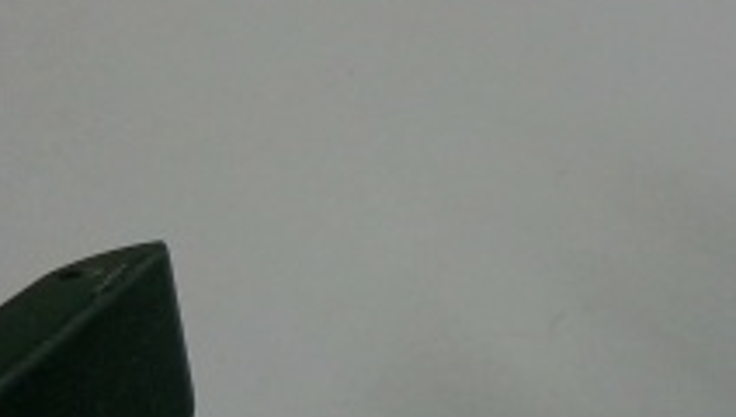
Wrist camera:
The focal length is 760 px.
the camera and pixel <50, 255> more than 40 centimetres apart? No
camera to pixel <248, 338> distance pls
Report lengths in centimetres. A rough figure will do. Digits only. 17
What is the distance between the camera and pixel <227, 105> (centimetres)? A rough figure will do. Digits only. 22
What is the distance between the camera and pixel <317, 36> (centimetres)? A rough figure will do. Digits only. 24
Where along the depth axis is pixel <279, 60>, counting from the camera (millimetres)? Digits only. 232
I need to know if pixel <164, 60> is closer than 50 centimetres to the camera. Yes
